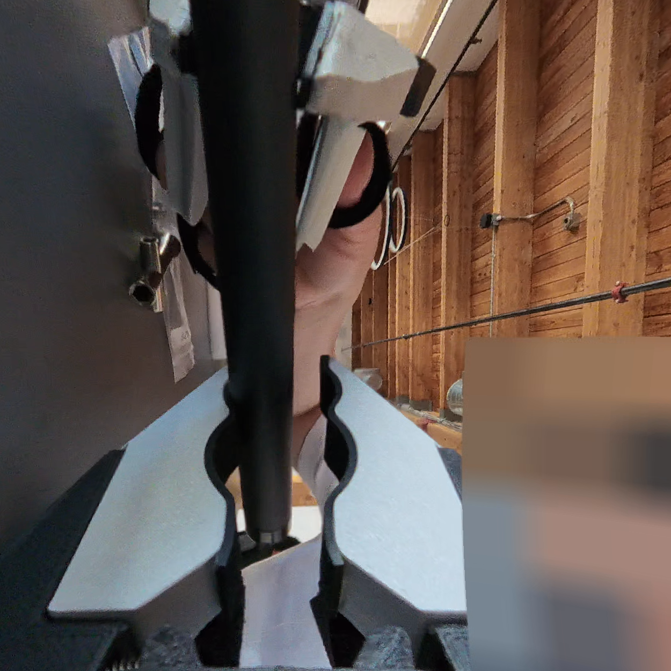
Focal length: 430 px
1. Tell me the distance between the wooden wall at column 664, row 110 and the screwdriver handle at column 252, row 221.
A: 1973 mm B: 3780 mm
B
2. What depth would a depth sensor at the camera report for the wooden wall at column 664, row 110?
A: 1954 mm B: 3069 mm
B
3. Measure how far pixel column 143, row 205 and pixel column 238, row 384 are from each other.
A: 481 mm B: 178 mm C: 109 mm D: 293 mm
C
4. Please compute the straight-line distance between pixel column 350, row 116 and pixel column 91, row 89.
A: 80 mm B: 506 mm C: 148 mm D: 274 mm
A
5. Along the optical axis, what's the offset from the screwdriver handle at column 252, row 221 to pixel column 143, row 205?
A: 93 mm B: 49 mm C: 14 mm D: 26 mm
A
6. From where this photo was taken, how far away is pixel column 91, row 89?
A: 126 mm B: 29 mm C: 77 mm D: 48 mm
A
